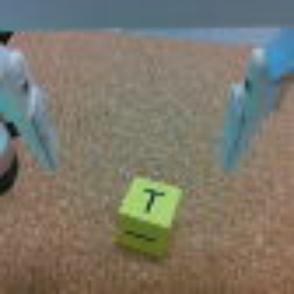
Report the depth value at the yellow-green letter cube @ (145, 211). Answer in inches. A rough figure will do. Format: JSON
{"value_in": 9}
